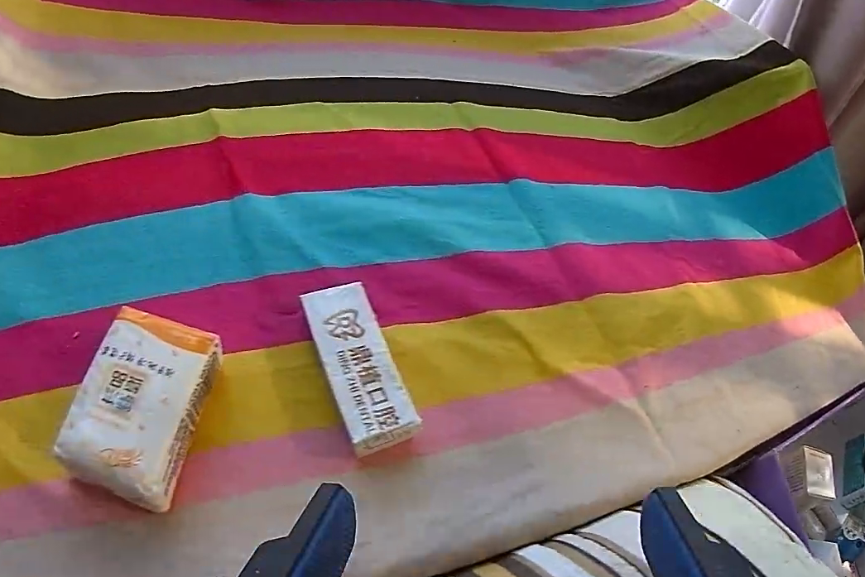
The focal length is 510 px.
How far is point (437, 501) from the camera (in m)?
0.207
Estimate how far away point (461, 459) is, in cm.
22.2
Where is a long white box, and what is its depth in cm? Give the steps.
Location: (360, 369)
Endpoints: (326, 379), (391, 353)
Size in pixels = √((391 − 326)² + (379 − 353)²) = 70 px
True size ≈ 3.0 cm
Depth = focal length × true size / size in pixels = 510 × 3.0 / 70 = 21.9 cm
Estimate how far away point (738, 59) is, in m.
0.460
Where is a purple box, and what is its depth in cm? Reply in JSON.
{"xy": [848, 460], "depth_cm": 39.7}
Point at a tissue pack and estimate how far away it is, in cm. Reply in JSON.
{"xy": [138, 408], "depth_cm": 15.7}
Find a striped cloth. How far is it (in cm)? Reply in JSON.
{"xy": [422, 158], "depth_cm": 33.0}
